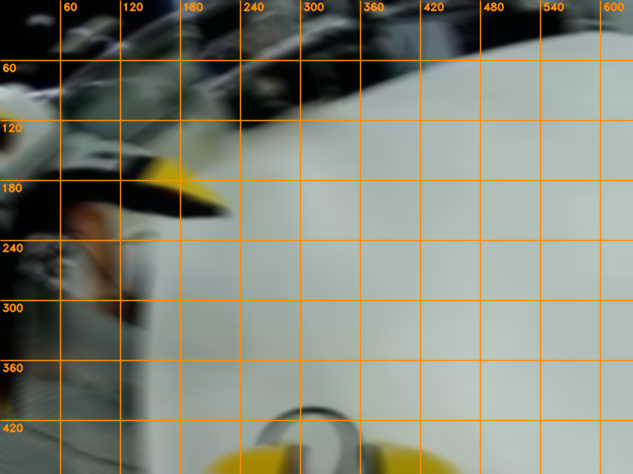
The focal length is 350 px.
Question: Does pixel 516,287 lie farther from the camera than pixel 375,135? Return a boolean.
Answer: False

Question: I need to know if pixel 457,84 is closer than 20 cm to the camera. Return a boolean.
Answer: False

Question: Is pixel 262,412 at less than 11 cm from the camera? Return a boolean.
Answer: False

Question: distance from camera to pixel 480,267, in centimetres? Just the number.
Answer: 17.5

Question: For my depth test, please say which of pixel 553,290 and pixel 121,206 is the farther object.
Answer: pixel 121,206

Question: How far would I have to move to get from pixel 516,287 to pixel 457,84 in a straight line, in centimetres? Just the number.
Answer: 37.9

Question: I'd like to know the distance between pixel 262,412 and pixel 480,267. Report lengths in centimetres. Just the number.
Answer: 13.7

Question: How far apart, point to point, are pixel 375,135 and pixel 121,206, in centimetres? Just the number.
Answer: 27.1

